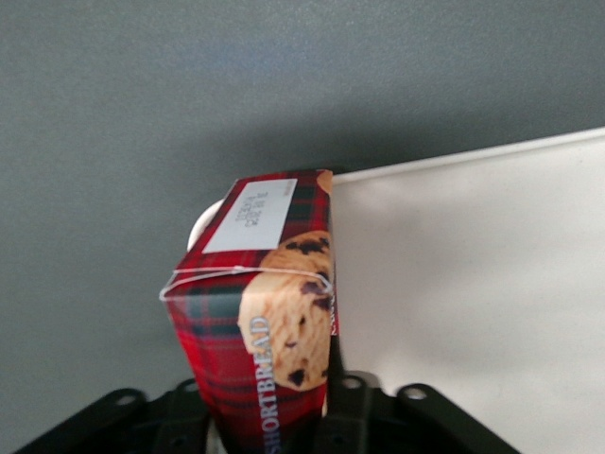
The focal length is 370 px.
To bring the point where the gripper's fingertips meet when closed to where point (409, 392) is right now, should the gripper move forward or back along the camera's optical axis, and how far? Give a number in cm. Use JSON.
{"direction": "back", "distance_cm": 5.6}

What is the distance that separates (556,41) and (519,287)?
10.7 centimetres

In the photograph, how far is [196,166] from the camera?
6.69 inches

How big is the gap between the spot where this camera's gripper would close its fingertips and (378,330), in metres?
0.058

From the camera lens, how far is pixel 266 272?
0.085m

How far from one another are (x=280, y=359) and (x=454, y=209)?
0.115m

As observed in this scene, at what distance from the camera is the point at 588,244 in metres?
0.167

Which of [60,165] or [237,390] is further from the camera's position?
[60,165]

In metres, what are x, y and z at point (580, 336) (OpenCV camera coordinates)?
(0.140, 0.053, 0.185)

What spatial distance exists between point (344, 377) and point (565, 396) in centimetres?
16.0

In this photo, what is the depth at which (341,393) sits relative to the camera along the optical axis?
109 millimetres

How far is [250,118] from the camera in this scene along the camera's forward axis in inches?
6.32

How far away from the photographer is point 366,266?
178 millimetres

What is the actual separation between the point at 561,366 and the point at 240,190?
0.190 meters

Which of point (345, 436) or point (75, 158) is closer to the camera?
point (345, 436)

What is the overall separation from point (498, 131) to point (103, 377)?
25.2cm

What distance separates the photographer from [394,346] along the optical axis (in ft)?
0.641

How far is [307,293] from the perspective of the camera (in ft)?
0.268

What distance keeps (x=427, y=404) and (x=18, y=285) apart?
216 millimetres

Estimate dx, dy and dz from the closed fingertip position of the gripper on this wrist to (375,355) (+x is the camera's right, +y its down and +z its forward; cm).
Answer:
(5.0, 1.4, 3.5)

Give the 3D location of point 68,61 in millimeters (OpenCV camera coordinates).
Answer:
(-101, -73, 156)

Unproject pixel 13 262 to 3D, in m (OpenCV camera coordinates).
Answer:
(-0.156, 0.016, 0.195)

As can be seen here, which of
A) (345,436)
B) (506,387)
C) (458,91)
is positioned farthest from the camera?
(506,387)

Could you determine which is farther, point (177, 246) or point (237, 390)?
point (177, 246)

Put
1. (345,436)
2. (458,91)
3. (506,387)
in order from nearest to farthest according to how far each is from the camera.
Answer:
(345,436), (458,91), (506,387)

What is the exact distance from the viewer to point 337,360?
0.440 ft

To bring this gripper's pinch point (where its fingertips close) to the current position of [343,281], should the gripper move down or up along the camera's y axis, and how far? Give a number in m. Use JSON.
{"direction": "up", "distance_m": 0.028}
